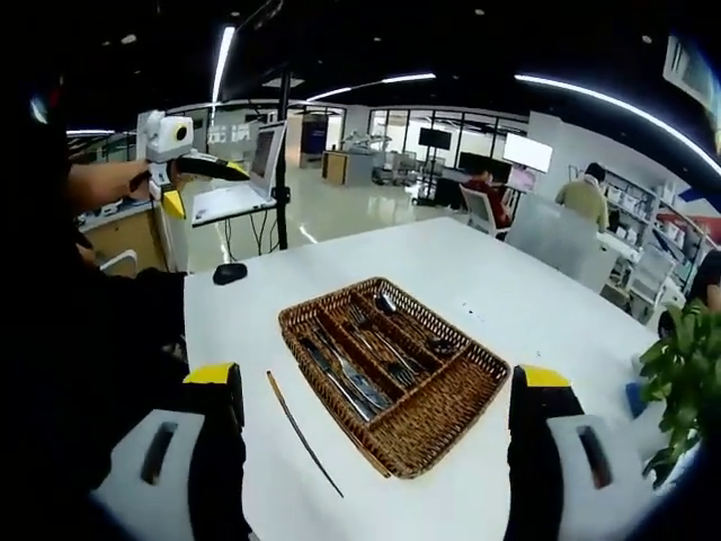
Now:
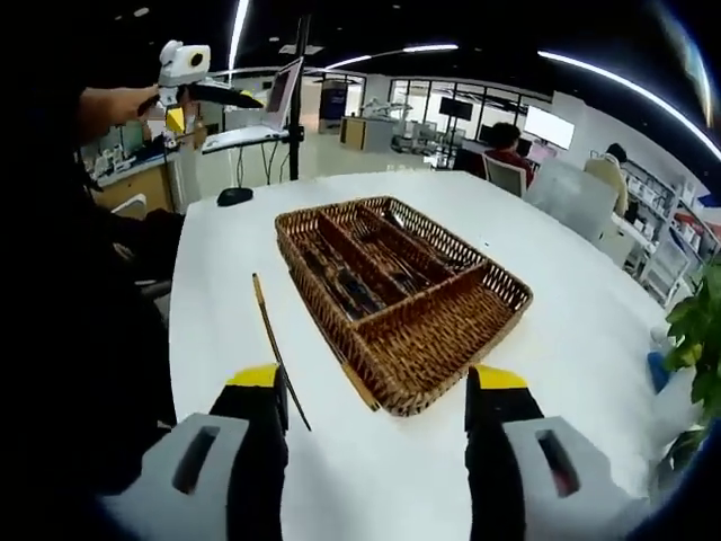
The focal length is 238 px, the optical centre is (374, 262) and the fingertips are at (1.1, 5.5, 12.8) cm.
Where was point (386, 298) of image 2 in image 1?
[386, 389]
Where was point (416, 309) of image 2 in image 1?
[411, 398]
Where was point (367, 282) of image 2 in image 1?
[369, 374]
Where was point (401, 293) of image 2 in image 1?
[399, 389]
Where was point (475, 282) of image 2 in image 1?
[461, 360]
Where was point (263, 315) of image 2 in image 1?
[285, 412]
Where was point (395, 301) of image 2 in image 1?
[395, 396]
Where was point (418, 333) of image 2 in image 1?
[414, 414]
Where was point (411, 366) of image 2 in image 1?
[411, 443]
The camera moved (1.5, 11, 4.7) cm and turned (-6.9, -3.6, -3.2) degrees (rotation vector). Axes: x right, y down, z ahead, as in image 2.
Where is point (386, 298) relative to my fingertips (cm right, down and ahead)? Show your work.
Match in image 1: (386, 389)
Lens distortion: too large to triangulate
Depth ≈ 30.0 cm
Right of the camera = (x − centre x) × depth / focal length = (386 − 374) × 30.0 / 238 = 1.5 cm
Down from the camera = (y − centre y) × depth / focal length = (298 − 262) × 30.0 / 238 = 4.5 cm
Offset = (right, down, depth) − fingertips = (1.5, 4.5, 30.0) − (1.1, 5.5, 12.8) = (0.4, -1.0, 17.2) cm
Between the fingers? no
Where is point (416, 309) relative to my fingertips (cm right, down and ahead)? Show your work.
Match in image 1: (411, 398)
Lens distortion: too large to triangulate
Depth ≈ 27.6 cm
Right of the camera ≈ 4.9 cm
Down from the camera ≈ 5.6 cm
Offset = (right, down, depth) − fingertips = (4.9, 5.6, 27.6) − (1.1, 5.5, 12.8) = (3.8, 0.1, 14.8) cm
Between the fingers? no
